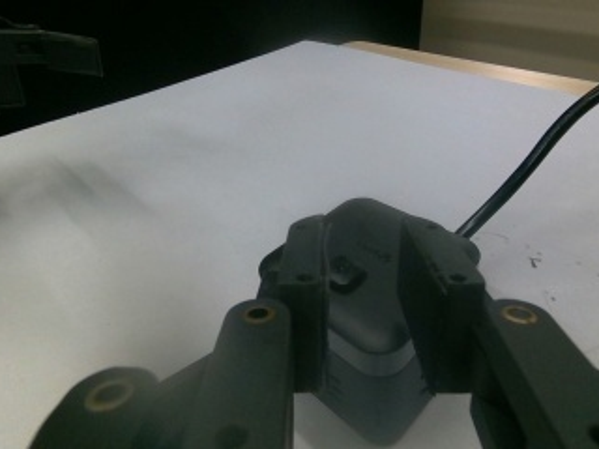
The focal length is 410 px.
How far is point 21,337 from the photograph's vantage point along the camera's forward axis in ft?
0.694

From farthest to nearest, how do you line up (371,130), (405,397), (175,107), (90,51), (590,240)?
(175,107)
(371,130)
(90,51)
(590,240)
(405,397)

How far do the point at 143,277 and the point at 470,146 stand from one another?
9.57 inches

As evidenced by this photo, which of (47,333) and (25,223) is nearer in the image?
(47,333)

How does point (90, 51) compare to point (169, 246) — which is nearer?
point (169, 246)

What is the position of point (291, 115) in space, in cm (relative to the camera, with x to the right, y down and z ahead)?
(-0.7, -10.5, 39.0)

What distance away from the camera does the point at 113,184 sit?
0.327 m

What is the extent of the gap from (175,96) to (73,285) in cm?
29.7

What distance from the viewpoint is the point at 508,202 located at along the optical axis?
239 millimetres

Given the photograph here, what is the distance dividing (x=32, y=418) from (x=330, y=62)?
458 mm

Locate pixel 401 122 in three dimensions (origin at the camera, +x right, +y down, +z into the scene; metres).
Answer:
(0.089, -0.088, 0.347)

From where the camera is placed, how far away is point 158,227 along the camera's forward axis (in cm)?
27.1

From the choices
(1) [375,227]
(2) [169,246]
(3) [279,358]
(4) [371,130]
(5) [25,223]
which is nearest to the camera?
(3) [279,358]

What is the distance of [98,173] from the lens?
347 mm

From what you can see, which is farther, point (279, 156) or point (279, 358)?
point (279, 156)

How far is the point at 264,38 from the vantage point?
843mm

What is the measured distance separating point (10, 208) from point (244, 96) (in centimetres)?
23.9

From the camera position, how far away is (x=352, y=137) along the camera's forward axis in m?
0.336

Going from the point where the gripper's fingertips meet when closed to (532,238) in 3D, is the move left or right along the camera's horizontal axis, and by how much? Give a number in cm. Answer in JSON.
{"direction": "right", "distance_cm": 11.0}

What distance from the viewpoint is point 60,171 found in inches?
14.08

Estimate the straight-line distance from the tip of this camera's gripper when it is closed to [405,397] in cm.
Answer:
5.3

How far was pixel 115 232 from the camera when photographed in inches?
10.75

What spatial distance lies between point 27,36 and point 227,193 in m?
0.157

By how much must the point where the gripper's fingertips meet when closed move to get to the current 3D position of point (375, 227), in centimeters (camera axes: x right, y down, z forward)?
(1.2, -0.7, 3.8)

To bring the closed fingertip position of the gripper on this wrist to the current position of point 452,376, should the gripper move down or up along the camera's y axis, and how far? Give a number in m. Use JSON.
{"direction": "down", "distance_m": 0.021}

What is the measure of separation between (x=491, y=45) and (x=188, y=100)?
120.5 centimetres

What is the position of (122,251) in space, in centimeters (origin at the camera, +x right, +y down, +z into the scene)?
(-10.8, 1.7, 25.6)
